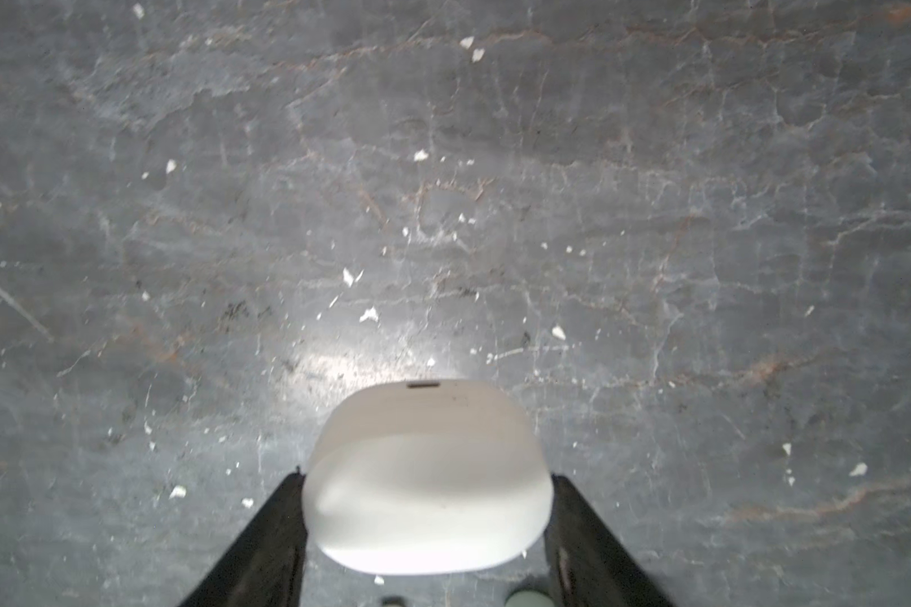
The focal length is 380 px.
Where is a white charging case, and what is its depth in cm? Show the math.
Pixel: (429, 479)
Endpoints: (304, 483), (549, 471)
Apparent span = sqrt((549 - 304)**2 + (483 - 471)**2) = 245 px
Real span ~ 5.6 cm
Depth = focal length * real span / apparent span = 380 * 5.6 / 245 = 8.7 cm
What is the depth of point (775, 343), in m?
0.22
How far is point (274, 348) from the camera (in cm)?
23.8
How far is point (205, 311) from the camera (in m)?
0.23
